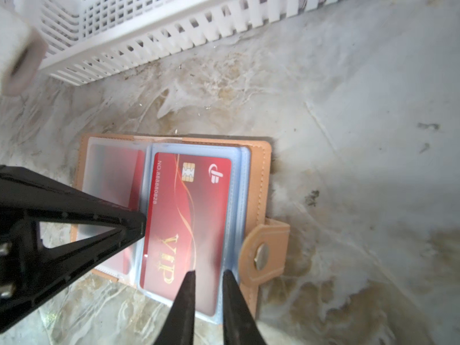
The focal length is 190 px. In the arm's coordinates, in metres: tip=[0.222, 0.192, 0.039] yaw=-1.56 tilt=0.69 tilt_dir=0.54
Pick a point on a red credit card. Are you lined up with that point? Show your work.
Red credit card: at (191, 209)
Spot straight below the gripper: (220, 271)
Gap right in the image ≈ -0.018 m
Gap up in the image ≈ 0.031 m
Image right, in the arm's axes = (cos(yaw), sin(yaw)) = (cos(-1.56), sin(-1.56)) = (0.011, -1.000)
Image up, in the arm's axes = (-sin(yaw), cos(yaw)) = (1.000, 0.011)
Move = gap right × image right + gap up × image up = -0.018 × (0.011, -1.000) + 0.031 × (1.000, 0.011) = (0.031, 0.018) m
Goal = tip + move = (0.222, 0.192) + (0.031, 0.018) = (0.253, 0.210) m
Distance to move = √(0.031² + 0.018²) = 0.036 m
Lined up (within 0.02 m)? 0.036 ≥ 0.02, so no
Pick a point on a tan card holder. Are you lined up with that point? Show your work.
Tan card holder: at (260, 179)
Spot straight below the gripper: (220, 271)
Gap right in the image ≈ 0.024 m
Gap up in the image ≈ 0.048 m
Image right, in the arm's axes = (cos(yaw), sin(yaw)) = (cos(-1.56), sin(-1.56)) = (0.011, -1.000)
Image up, in the arm's axes = (-sin(yaw), cos(yaw)) = (1.000, 0.011)
Move = gap right × image right + gap up × image up = 0.024 × (0.011, -1.000) + 0.048 × (1.000, 0.011) = (0.048, -0.023) m
Goal = tip + move = (0.222, 0.192) + (0.048, -0.023) = (0.270, 0.169) m
Distance to move = √(0.048² + (-0.023)²) = 0.053 m
Lined up (within 0.02 m)? 0.053 ≥ 0.02, so no
